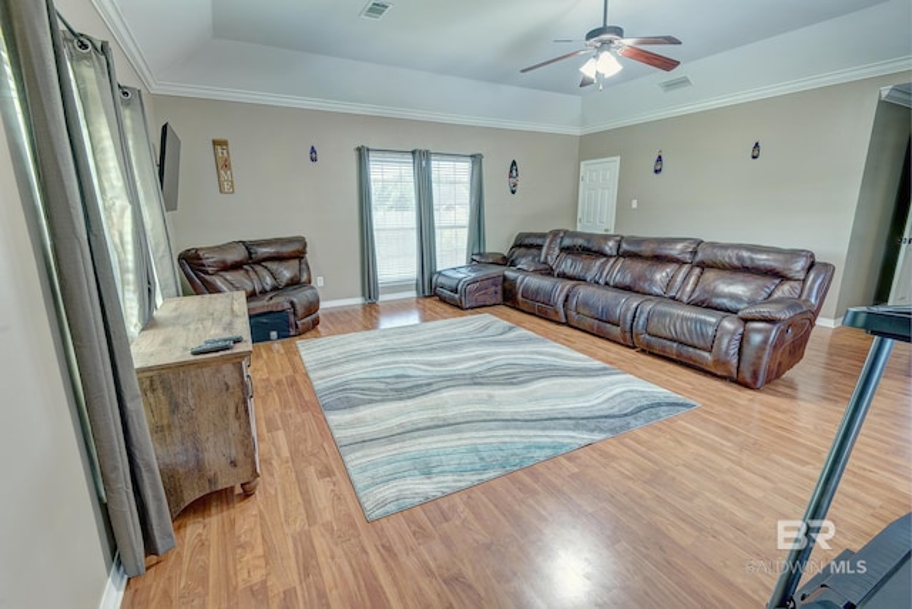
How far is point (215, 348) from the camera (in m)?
1.778
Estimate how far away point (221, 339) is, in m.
1.884
